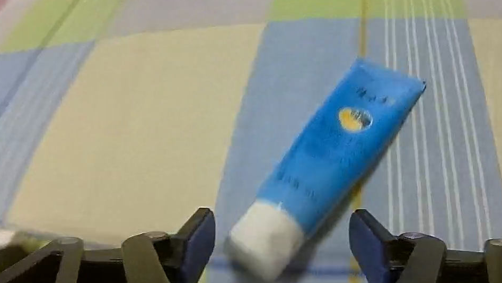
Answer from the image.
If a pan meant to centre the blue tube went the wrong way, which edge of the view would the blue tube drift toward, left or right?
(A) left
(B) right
B
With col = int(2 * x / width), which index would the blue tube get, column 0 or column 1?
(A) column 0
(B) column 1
B
